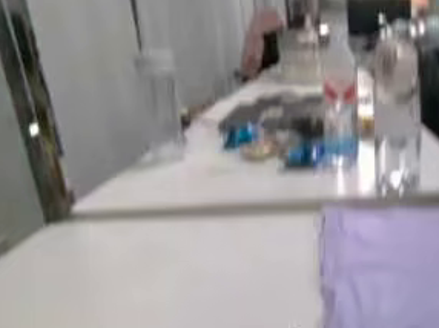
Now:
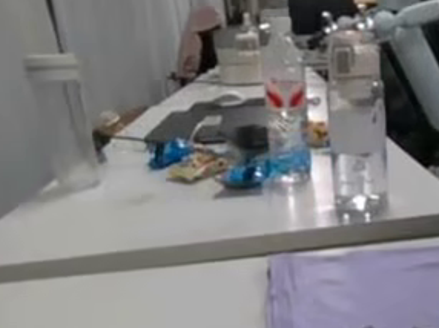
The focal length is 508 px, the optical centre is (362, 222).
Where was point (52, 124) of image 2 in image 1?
[149, 108]
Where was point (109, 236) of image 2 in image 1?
[195, 196]
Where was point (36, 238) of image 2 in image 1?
[138, 195]
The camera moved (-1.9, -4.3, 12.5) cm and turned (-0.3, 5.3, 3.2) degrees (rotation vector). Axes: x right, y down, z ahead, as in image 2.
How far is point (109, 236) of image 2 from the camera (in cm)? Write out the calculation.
Same point in image 1: (195, 196)
Lens distortion: small
Corrected for the turn = (195, 196) rotated by (0.3, -5.3, -3.2) degrees = (140, 203)
Disparity in y = 203 - 236 = -33 px
Pixels from centre = 203 - 222 = -19 px
Depth = (focal length * move down - pixels from centre * move ahead) / disparity = (508 * (-4.3) - (-19) * 12.5) / (-33) = (-2184.4 - (-237.5)) / (-33) = -1946.9 / (-33) = 59.0 cm
